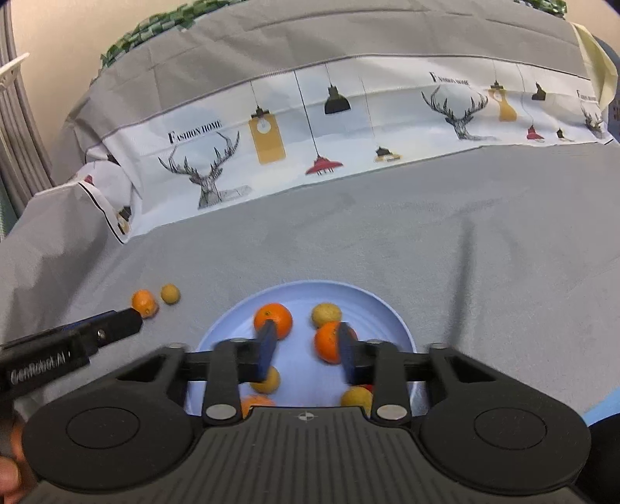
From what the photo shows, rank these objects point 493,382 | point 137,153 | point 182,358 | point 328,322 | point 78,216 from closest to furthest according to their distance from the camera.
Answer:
point 493,382 < point 182,358 < point 328,322 < point 78,216 < point 137,153

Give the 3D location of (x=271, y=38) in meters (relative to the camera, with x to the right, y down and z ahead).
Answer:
(-0.074, -0.484, 0.500)

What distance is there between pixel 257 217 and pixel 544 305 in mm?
441

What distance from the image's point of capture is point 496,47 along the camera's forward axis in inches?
19.07

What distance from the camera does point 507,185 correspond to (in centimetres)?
41.3

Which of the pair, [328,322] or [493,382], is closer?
[493,382]

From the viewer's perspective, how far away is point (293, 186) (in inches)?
21.90

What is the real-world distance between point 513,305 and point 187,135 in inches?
26.66

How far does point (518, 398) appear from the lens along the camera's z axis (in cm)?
5.2

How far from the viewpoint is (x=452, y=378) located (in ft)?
0.222

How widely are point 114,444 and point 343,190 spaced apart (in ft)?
1.632

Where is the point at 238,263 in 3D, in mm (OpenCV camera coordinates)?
(-94, 5, 402)

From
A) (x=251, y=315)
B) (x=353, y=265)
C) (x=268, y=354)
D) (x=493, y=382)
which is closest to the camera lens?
(x=493, y=382)

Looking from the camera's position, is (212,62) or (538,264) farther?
(212,62)

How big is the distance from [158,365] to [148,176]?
635 millimetres

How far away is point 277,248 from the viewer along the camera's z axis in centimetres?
41.1

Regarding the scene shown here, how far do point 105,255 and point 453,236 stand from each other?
60.5cm

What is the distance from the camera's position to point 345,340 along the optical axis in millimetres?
113

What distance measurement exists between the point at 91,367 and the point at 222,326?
20.8 cm

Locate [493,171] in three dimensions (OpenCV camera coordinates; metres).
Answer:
(0.359, -0.168, 0.455)

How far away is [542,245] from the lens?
0.953 feet

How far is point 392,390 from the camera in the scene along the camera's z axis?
0.067 meters

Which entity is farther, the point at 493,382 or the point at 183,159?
the point at 183,159
